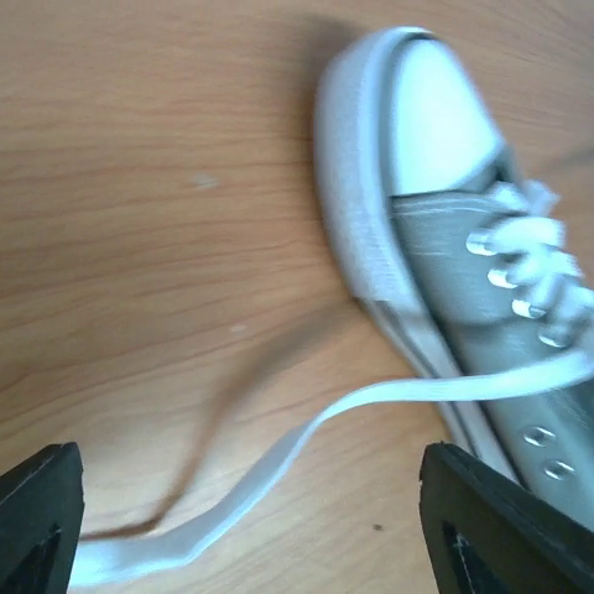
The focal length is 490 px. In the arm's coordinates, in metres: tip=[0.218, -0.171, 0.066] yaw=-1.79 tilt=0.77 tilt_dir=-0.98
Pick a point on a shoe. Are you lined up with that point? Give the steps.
Shoe: pixel (444, 241)
Spot straight below the gripper: (145, 432)
Gap right in the image ≈ 0.087 m
Gap up in the image ≈ 0.059 m
Image right, in the arm's axes = (cos(yaw), sin(yaw)) = (cos(-1.79), sin(-1.79)) = (-0.217, -0.976)
Image up, in the arm's axes = (-sin(yaw), cos(yaw)) = (0.976, -0.217)
Move = gap right × image right + gap up × image up = 0.087 × (-0.217, -0.976) + 0.059 × (0.976, -0.217) = (0.039, -0.098) m
Goal = tip + move = (0.218, -0.171) + (0.039, -0.098) = (0.257, -0.269) m
Length of the move = √(0.039² + (-0.098)²) = 0.105 m
Lined up (within 0.02 m)? 0.105 ≥ 0.02, so no
